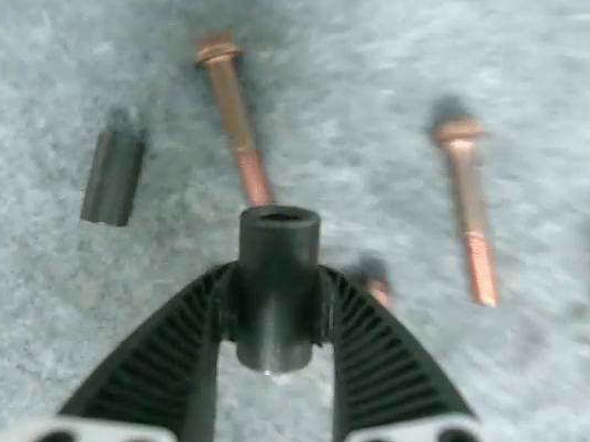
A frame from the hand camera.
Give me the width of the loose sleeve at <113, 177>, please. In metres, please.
0.018 m.
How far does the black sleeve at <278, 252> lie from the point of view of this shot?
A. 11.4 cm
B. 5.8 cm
A
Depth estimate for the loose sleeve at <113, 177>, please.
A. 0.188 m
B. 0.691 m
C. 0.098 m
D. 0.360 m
A
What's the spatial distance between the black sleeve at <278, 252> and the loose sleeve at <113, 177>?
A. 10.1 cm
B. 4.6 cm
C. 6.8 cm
A
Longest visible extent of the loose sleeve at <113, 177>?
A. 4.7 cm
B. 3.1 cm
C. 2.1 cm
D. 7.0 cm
A
